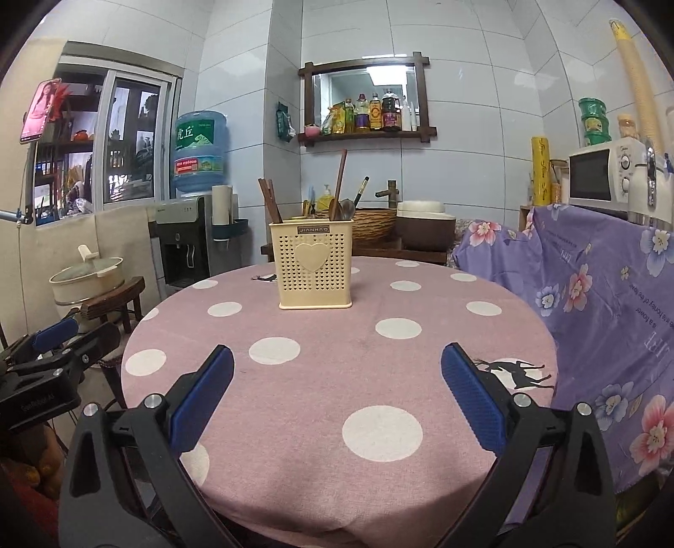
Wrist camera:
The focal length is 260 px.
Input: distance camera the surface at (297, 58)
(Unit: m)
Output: ~1.198 m
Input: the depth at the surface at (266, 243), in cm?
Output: ~118.8 cm
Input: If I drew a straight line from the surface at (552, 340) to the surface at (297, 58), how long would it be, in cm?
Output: ~180.3 cm
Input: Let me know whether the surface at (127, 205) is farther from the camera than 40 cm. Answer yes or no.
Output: yes
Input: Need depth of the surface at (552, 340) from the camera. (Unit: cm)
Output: ~28.6 cm
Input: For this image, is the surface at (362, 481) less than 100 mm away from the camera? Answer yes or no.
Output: no
